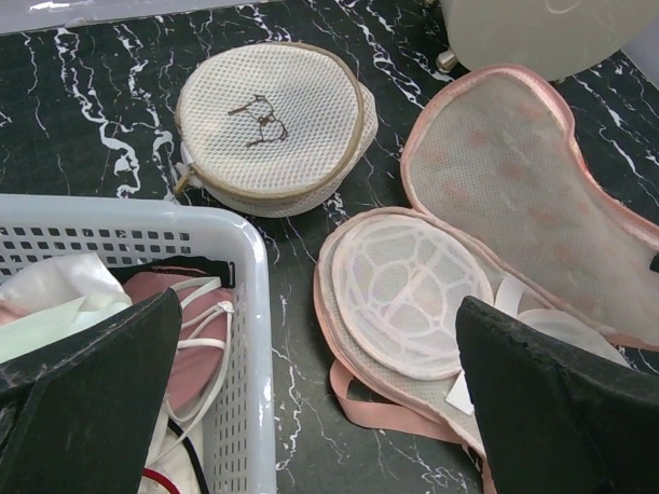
* **the point at <145, 448> vs the point at <154, 127> nearer:** The point at <145, 448>
* **depth at the point at <249, 125>:** 0.399 metres
* **sensor-to-point at <246, 205> distance:** 0.410 metres
* **the point at <234, 346> distance from lens:** 0.305 metres
* **viewer distance to the point at <351, 64>:** 0.558 metres
